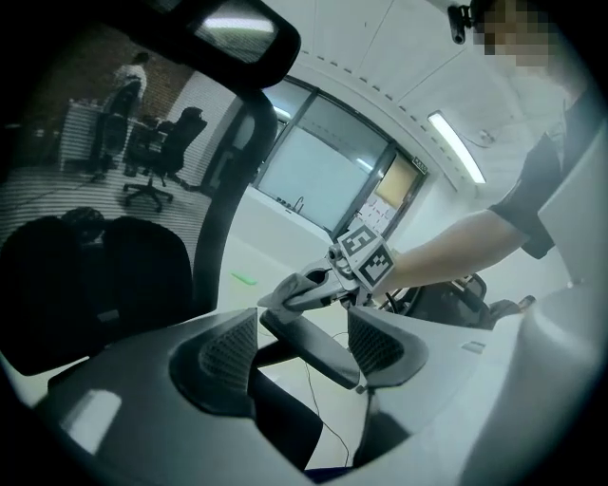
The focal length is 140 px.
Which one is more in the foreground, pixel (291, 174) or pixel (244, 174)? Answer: Pixel (244, 174).
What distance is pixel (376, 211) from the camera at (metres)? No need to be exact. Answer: 2.5 metres.
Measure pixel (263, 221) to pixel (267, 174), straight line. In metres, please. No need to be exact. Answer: 1.2 metres.
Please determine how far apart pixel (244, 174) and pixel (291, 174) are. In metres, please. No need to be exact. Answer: 2.4 metres.
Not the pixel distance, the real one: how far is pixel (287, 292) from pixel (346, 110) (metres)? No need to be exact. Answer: 3.2 metres.
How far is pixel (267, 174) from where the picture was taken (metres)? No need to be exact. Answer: 2.4 metres.
